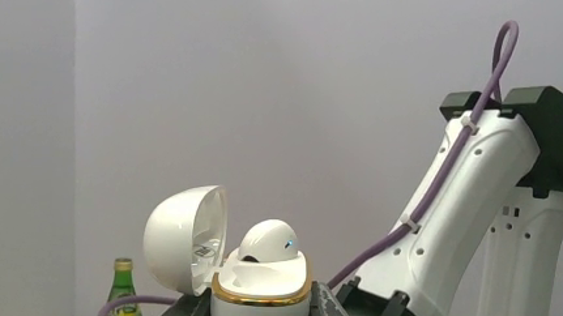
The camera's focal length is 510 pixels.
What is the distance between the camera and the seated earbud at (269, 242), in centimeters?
Roughly 13.7 cm.
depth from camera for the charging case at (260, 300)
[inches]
Roughly 4.4 in.
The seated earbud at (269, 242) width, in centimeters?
1.5 cm wide.
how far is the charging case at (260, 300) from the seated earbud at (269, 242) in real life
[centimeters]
It comes to 2.7 cm.
